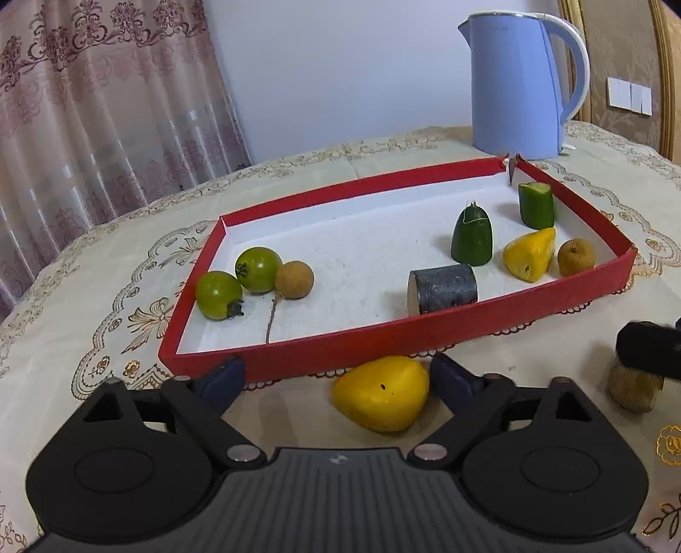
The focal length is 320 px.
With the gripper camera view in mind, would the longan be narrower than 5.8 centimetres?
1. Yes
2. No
1
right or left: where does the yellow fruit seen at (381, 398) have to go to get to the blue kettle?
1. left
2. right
2
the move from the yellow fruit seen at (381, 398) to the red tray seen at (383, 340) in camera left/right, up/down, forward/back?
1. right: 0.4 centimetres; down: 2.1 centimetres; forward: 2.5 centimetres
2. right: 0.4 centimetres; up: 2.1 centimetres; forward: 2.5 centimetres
2
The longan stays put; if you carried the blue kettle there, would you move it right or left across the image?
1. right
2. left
2
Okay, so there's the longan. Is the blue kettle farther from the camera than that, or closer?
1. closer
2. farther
2
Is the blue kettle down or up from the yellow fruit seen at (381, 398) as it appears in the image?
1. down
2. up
2
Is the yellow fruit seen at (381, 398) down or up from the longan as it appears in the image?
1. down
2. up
1
